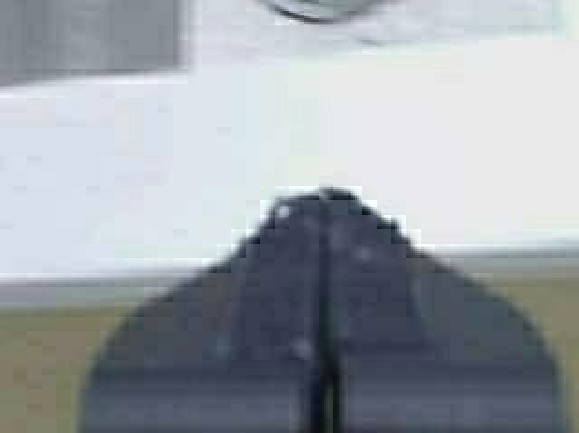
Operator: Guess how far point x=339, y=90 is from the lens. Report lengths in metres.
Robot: about 0.462 m
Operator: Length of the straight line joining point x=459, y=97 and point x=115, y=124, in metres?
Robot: about 0.137 m
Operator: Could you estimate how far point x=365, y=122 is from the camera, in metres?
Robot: about 0.456 m
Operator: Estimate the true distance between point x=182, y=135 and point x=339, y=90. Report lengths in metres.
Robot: about 0.065 m
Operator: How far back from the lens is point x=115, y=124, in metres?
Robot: about 0.471 m
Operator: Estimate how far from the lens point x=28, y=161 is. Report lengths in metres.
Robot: about 0.468 m
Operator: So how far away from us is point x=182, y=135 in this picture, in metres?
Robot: about 0.469 m
